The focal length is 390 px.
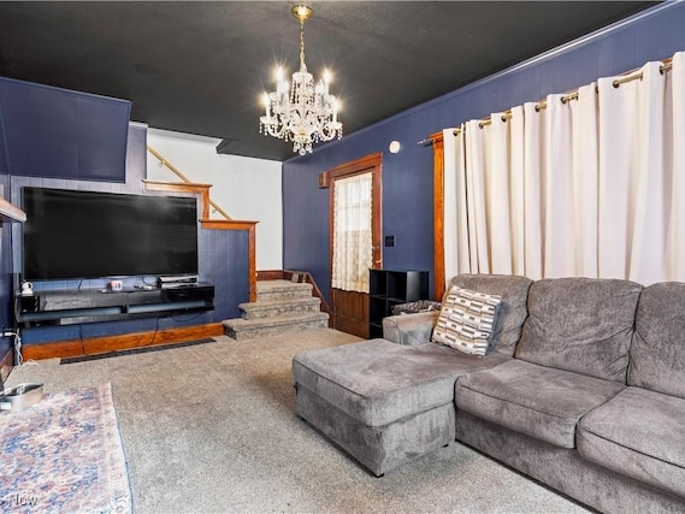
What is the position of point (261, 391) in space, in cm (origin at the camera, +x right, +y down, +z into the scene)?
(-62, 104, 305)

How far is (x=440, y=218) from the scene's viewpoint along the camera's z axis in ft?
12.3

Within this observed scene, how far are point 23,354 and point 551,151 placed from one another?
16.7 feet

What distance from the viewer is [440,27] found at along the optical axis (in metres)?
2.59

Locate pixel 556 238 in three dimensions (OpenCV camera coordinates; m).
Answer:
(1.54, -0.13, 2.76)

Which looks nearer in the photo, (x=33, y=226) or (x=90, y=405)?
(x=90, y=405)

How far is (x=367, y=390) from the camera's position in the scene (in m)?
1.91

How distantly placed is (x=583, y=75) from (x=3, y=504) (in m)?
3.77

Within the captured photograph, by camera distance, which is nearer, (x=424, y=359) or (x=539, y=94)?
(x=424, y=359)

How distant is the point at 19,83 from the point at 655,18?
16.0ft

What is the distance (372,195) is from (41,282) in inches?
143

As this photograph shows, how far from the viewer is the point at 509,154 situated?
3101 millimetres

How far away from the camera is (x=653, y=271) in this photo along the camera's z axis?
2289 mm

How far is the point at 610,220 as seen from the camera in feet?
8.01

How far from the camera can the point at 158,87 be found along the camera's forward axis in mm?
3601

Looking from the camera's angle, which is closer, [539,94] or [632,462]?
[632,462]

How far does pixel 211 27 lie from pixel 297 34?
1.85ft

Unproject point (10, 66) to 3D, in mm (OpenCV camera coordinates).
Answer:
(-2643, -1516, 3211)

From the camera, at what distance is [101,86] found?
3576mm

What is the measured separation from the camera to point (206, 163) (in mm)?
6124

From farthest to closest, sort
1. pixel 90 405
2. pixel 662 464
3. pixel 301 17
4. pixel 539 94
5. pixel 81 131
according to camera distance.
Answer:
pixel 81 131 → pixel 539 94 → pixel 301 17 → pixel 90 405 → pixel 662 464

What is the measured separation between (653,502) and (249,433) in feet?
6.46

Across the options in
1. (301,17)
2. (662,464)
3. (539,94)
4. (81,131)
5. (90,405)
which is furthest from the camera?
(81,131)
